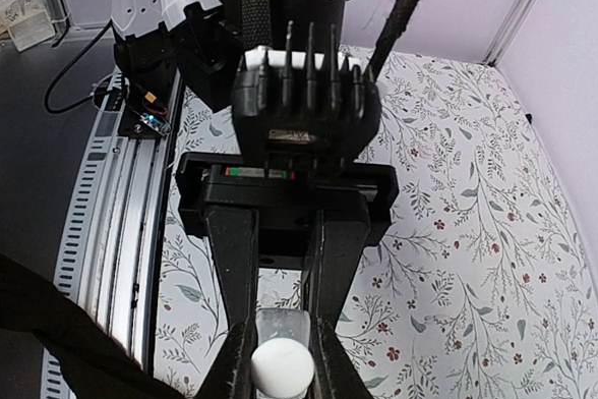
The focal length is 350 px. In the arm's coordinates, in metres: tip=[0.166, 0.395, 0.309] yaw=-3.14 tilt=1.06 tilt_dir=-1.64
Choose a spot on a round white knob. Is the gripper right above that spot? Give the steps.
Round white knob: pixel (281, 363)
Spot straight below the gripper: (251, 364)
Gap right in the image ≈ -0.003 m
Gap up in the image ≈ -0.009 m
Image right, in the arm's axes = (cos(yaw), sin(yaw)) = (cos(-3.14), sin(-3.14)) = (-1.000, -0.002)
Image up, in the arm's axes = (-sin(yaw), cos(yaw)) = (0.002, -1.000)
Move = gap right × image right + gap up × image up = -0.003 × (-1.000, -0.002) + (-0.009) × (0.002, -1.000) = (0.003, 0.009) m
New position = tip + move = (0.166, 0.395) + (0.003, 0.009) = (0.169, 0.404) m
Distance to move = √(0.003² + 0.009²) = 0.009 m
Lined up (within 0.02 m)? 0.009 < 0.02, so yes
